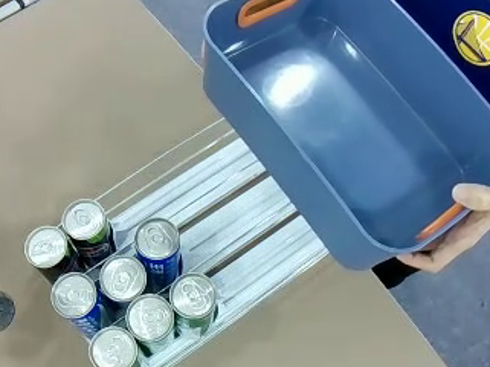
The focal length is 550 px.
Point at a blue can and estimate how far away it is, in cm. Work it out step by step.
Location: (156, 239)
Opposite edges: (137, 256), (178, 253)
Span in pixels = √((178 - 137)² + (256 - 253)²) = 41 px
True span ≈ 4.6 cm
Depth = focal length · true span / span in pixels = 550 · 4.6 / 41 = 61.7 cm
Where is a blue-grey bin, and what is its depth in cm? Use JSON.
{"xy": [350, 104], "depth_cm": 57.2}
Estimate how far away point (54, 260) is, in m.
0.615
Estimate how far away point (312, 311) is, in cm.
73.9
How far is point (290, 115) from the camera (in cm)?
56.2
